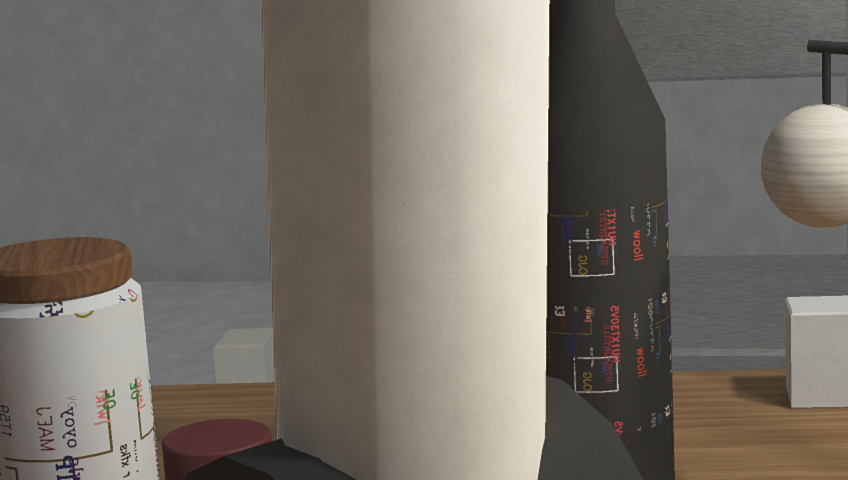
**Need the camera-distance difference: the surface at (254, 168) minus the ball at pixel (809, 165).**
Estimated 128.5 inches.

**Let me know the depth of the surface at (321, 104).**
17.2 inches.

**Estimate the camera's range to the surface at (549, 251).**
I'd say 31.1 inches.

